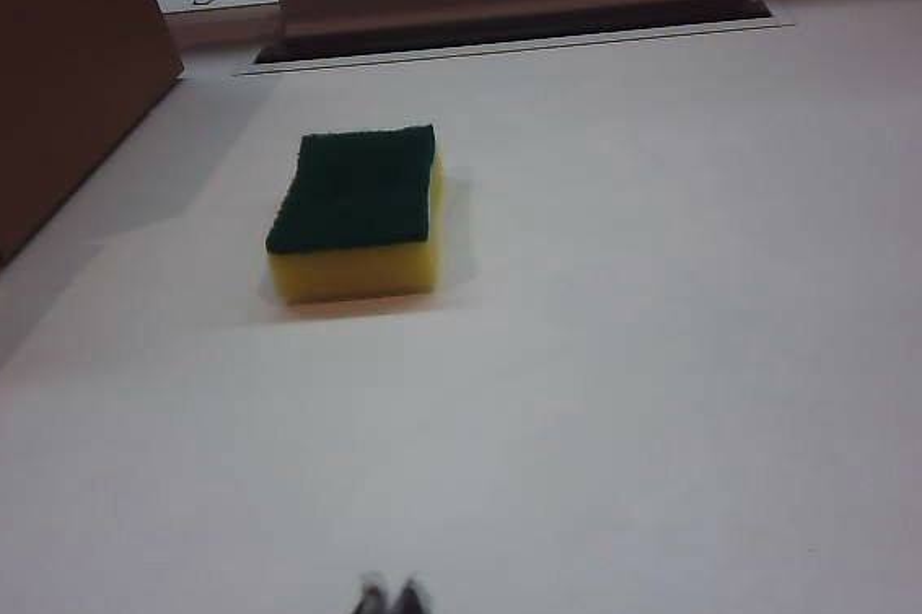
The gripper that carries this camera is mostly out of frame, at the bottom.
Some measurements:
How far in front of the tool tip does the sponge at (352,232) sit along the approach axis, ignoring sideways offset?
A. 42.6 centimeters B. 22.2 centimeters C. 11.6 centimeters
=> B. 22.2 centimeters
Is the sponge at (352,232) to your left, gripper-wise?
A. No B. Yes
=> B. Yes
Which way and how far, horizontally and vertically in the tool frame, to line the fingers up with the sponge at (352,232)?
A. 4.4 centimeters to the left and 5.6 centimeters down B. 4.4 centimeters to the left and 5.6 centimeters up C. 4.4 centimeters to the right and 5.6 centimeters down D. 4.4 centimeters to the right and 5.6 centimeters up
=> A. 4.4 centimeters to the left and 5.6 centimeters down
